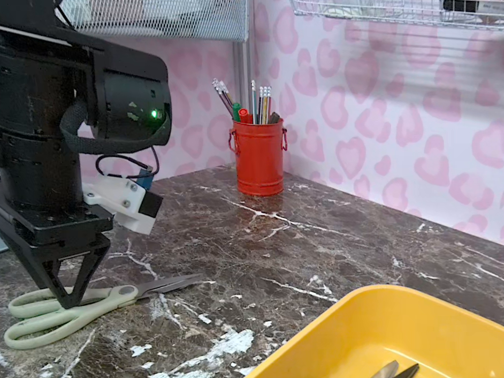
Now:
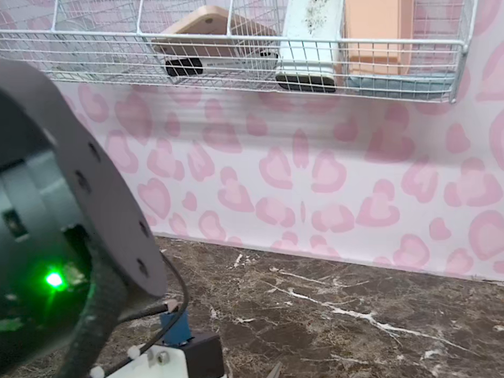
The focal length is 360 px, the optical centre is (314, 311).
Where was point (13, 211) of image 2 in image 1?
moved
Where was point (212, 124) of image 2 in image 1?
[437, 88]
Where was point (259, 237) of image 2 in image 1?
[442, 215]
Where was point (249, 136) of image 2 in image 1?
[474, 104]
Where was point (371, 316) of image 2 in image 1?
out of view
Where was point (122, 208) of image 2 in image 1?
moved
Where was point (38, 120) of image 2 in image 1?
moved
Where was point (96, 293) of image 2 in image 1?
moved
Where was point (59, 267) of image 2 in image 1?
moved
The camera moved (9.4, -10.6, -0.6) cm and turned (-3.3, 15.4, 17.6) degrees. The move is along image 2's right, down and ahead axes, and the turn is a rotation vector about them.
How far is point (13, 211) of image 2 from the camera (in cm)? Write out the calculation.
Same point in image 1: it moved, so can't triangulate
Depth ~ 8.1 cm
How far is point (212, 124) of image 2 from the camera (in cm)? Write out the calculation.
Same point in image 1: (437, 88)
Lens distortion: small, but non-square pixels can throw off triangulation
Depth ~ 58.5 cm
